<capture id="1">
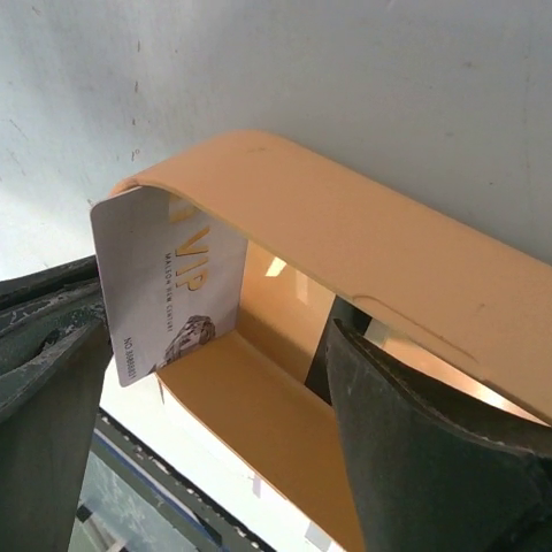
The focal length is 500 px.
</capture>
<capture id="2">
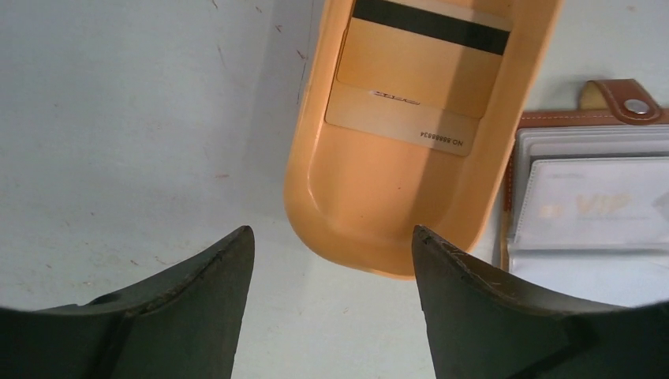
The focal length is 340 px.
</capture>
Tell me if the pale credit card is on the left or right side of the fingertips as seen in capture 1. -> left
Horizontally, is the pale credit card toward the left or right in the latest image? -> right
